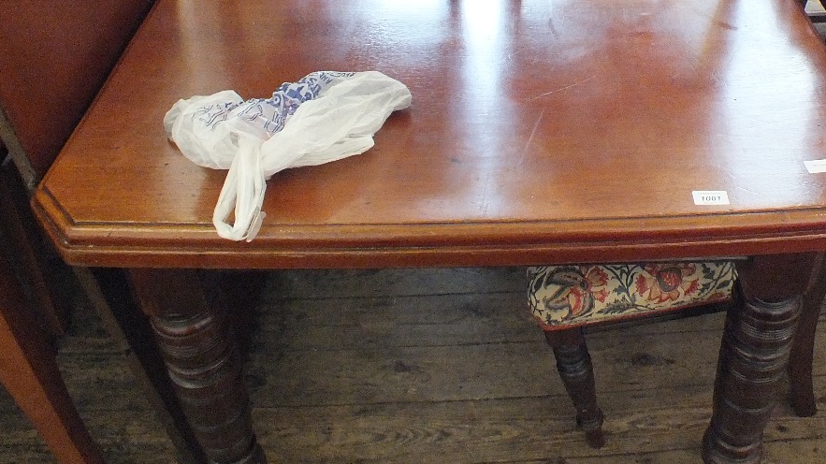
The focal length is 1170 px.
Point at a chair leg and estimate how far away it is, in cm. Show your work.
Location: (807, 337)
Edge pixels: (796, 413), (824, 253)
Apparent size = √((824 - 796)² + (413 - 253)²) = 162 px
Actual size ≈ 28.7 cm
Distance = focal length · actual size / apparent size = 1170 · 28.7 / 162 = 207.3 cm
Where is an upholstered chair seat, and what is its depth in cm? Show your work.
Location: (615, 303)
Edge pixels: (549, 344), (732, 260)
Apparent size = √((732 - 549)² + (344 - 260)²) = 201 px
Actual size ≈ 31.6 cm
Distance = focal length · actual size / apparent size = 1170 · 31.6 / 201 = 183.9 cm
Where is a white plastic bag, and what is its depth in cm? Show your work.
Location: (281, 135)
Edge pixels: (198, 165), (406, 88)
Apparent size = √((406 - 198)² + (165 - 88)²) = 222 px
Actual size ≈ 30.6 cm
Distance = focal length · actual size / apparent size = 1170 · 30.6 / 222 = 161.3 cm
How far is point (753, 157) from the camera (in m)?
1.585
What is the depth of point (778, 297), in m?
1.648
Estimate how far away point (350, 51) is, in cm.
181.9
